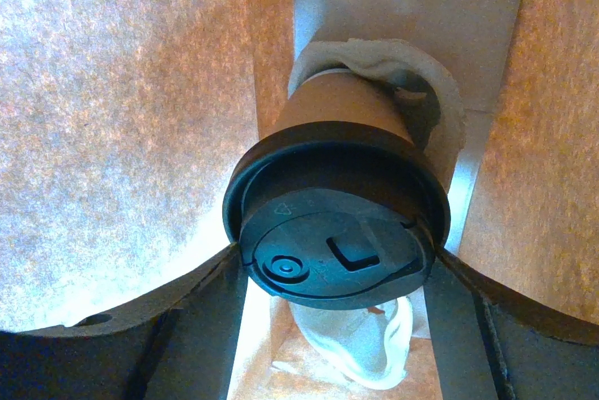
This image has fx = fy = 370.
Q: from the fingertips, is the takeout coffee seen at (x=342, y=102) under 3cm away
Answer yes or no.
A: no
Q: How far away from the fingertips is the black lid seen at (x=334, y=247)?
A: 23mm
